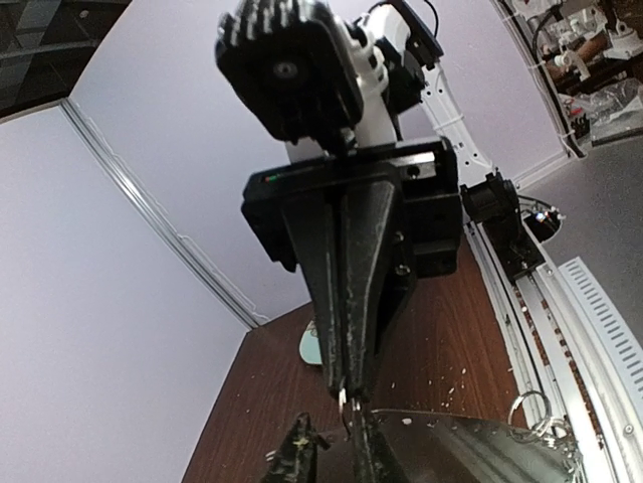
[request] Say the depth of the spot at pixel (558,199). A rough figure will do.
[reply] Roughly 55 cm.
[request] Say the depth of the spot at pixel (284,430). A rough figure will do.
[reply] Roughly 55 cm.
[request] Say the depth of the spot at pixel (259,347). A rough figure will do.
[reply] Roughly 87 cm.
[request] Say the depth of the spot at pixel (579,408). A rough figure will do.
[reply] Roughly 27 cm.
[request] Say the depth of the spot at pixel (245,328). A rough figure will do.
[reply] Roughly 103 cm.
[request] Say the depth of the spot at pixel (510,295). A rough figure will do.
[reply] Roughly 47 cm.
